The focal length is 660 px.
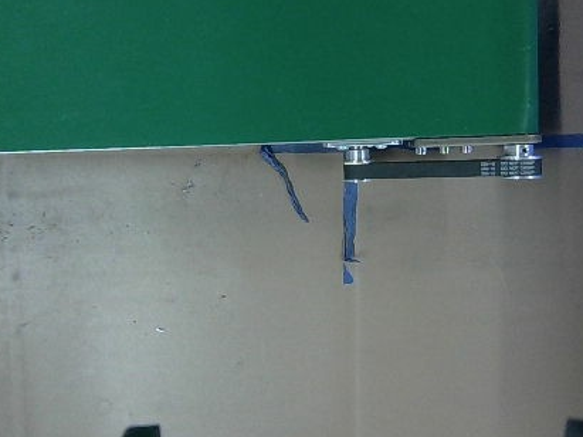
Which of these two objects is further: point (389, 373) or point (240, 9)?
point (389, 373)

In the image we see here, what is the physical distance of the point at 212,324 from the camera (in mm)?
493

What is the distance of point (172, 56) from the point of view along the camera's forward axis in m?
0.402

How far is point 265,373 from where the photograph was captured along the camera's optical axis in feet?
1.630

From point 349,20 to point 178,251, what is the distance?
8.17 inches

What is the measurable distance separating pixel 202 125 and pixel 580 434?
310 millimetres

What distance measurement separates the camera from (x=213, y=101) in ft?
1.325

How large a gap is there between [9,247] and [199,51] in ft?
0.698

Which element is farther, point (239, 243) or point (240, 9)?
point (239, 243)

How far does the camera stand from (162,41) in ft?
1.317

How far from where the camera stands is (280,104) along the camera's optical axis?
0.403m

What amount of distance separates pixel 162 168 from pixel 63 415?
20.1 centimetres

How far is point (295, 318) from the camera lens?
49.2 cm

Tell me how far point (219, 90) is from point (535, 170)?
7.95 inches

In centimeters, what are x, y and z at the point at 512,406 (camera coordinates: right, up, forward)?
(16.7, -14.2, 49.6)

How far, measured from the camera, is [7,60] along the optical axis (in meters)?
0.404

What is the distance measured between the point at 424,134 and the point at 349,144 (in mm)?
47

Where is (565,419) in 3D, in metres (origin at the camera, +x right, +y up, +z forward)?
(0.207, -0.152, 0.497)

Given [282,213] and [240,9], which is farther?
[282,213]

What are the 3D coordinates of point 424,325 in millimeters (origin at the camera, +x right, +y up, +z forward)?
(99, -80, 491)

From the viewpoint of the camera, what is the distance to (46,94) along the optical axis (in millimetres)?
405
